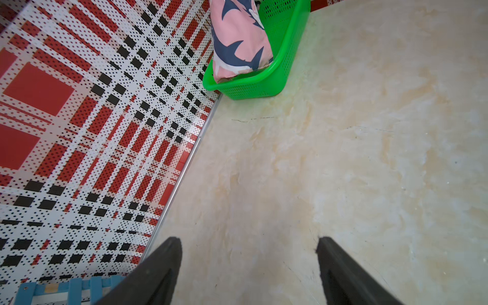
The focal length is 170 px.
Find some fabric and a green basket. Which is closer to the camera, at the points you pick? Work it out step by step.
Fabric: at (243, 53), depth ~ 37.8 cm
Green basket: at (283, 15), depth ~ 57.8 cm
Comparison: 37.8 < 57.8
Closer to the camera: fabric
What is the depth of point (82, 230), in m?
0.429
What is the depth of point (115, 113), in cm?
44.5
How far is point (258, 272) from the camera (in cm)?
29.6
